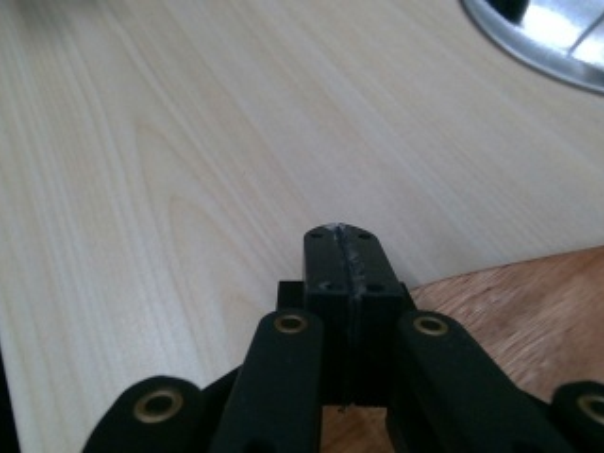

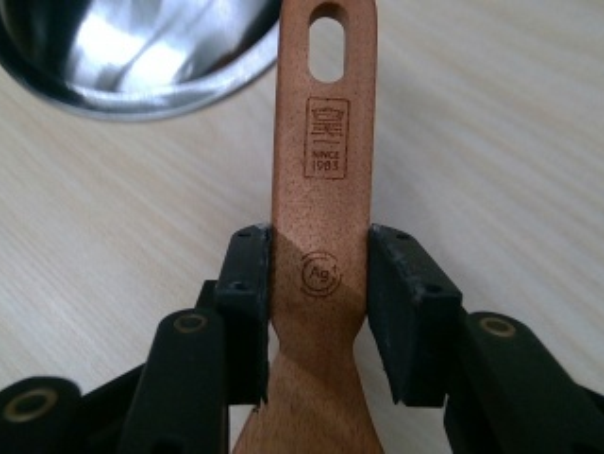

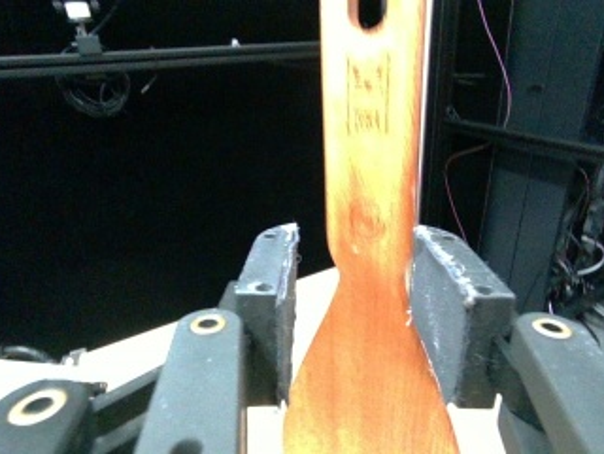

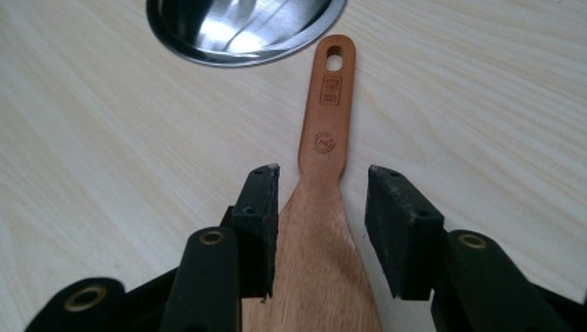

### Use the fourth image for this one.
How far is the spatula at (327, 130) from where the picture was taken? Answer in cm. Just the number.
16

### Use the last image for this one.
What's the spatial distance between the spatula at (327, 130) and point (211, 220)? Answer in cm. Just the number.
8

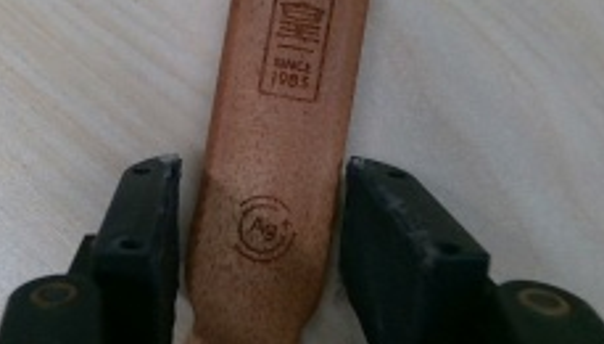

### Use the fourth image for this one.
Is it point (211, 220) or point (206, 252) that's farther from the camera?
point (211, 220)

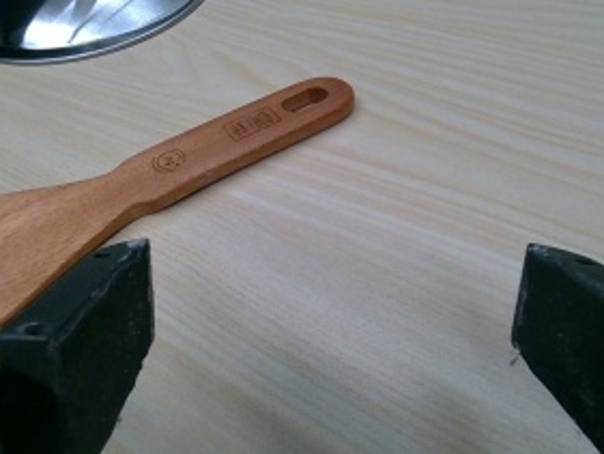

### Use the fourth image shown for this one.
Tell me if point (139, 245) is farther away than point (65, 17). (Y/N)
N

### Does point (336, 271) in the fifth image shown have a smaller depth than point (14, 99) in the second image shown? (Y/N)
Y

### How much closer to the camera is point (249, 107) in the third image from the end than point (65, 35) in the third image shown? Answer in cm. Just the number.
69

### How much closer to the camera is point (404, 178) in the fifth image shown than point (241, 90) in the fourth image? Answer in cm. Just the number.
10

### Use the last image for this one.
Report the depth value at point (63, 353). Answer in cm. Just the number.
6

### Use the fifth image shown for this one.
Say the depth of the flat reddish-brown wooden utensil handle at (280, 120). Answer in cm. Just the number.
9

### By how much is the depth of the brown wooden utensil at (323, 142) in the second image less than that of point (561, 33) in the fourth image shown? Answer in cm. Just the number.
8

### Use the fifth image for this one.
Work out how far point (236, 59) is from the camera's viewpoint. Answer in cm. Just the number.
11

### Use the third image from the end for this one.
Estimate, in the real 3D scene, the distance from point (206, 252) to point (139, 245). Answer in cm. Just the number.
11

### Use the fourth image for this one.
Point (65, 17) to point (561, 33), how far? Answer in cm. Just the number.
34

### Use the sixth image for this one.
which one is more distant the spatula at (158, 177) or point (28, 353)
spatula at (158, 177)

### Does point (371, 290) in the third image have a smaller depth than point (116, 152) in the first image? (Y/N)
Y

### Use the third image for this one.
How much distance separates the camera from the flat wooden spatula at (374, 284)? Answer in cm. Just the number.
10

